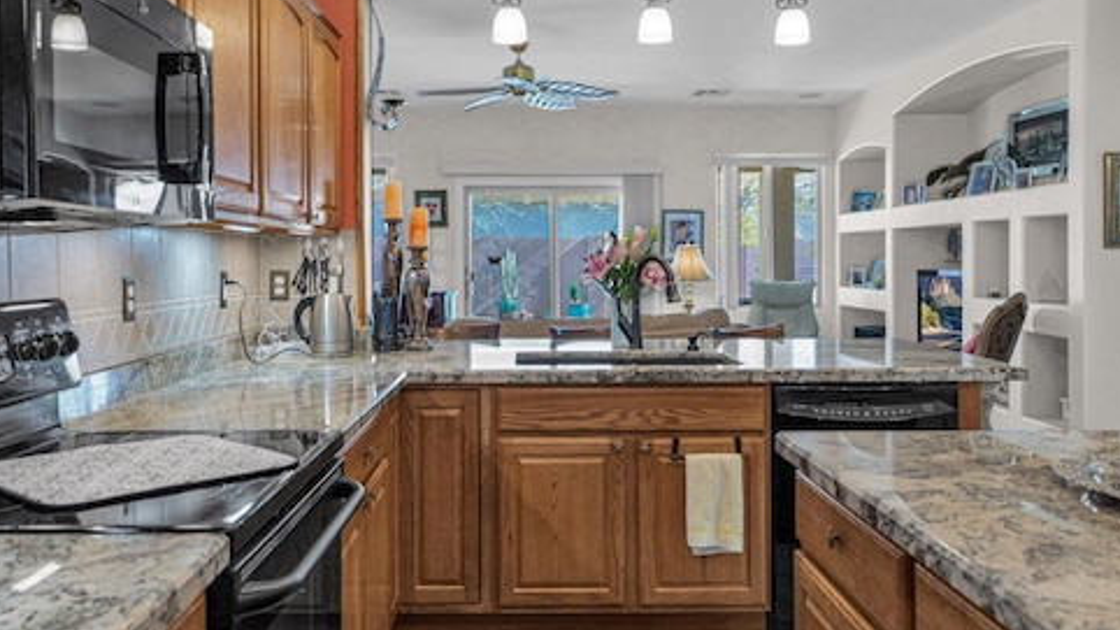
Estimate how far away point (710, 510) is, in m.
2.82
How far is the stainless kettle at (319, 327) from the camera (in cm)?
319.5
